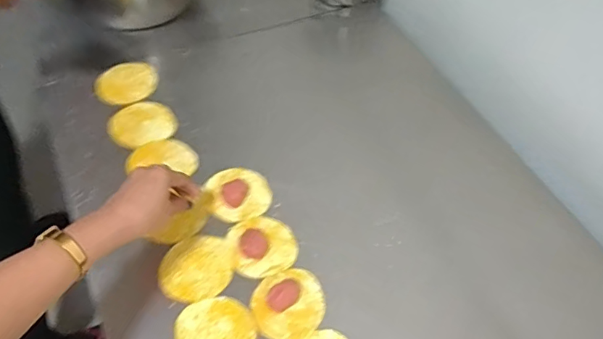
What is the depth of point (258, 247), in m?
0.588
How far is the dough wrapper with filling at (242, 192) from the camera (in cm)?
64.0
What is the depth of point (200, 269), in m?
0.573
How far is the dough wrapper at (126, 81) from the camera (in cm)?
73.7
